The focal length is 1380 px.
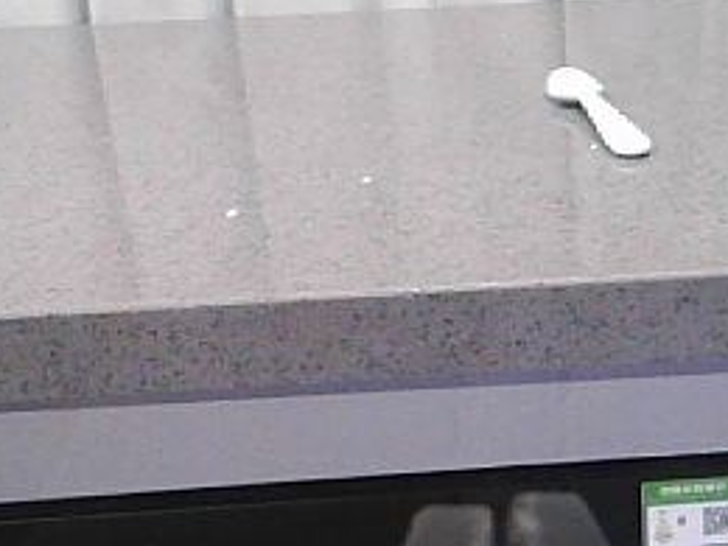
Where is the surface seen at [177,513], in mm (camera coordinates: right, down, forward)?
(-79, 104, 613)

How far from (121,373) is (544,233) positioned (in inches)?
7.46

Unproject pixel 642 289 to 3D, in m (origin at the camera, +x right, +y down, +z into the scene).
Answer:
(0.112, 0.007, 0.557)

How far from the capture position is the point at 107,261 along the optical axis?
0.625 m

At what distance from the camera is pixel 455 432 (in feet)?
1.953

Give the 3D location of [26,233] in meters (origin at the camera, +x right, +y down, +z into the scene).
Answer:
(-0.156, -0.018, 0.669)

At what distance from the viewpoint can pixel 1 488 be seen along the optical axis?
609 mm

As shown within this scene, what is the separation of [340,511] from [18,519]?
13.6 centimetres

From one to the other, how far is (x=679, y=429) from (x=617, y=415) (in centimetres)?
2.8

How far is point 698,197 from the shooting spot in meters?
0.644

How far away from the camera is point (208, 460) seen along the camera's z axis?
1.976 feet

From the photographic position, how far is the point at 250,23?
3.714 feet

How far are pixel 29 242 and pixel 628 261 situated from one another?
276mm

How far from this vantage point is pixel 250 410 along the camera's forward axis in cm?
59.1

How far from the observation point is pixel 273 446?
599mm

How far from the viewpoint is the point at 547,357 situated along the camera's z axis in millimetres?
571
